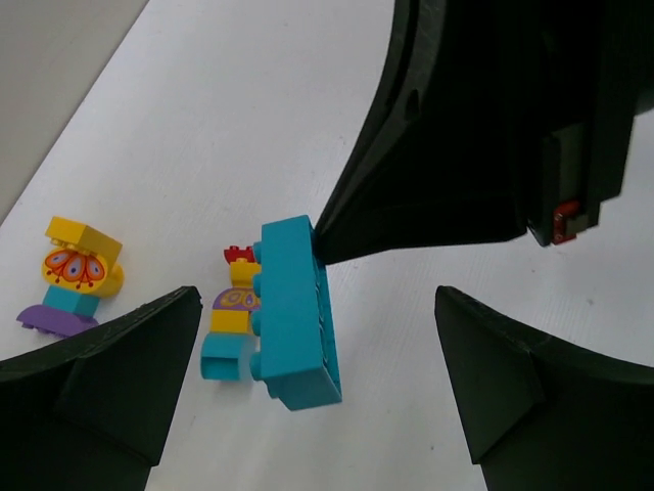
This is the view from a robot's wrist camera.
[request] If a spotlight sweeping sideways lit the cyan-teal lego located at (x=296, y=362) first and then the purple lego located at (x=42, y=317), which way was it moving, right or left? Answer in JSON.
[reply] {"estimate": "left"}
[request] Say the purple lego located at (x=42, y=317) is blown rightward. Does it drift toward the middle or the edge of the image? Answer in JSON.
[reply] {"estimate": "the middle"}
[request] If depth is the z coordinate along the optical axis, pointing away from the lens, is the depth of the cyan-teal lego located at (x=296, y=362) lower than that of the purple lego located at (x=42, y=317)? Answer in JSON.
[reply] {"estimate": "yes"}
